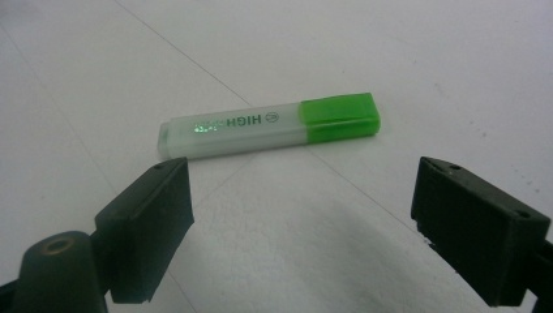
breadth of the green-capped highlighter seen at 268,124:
2.3 centimeters
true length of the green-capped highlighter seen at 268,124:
12.0 centimeters
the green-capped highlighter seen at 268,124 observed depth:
15.3 centimeters
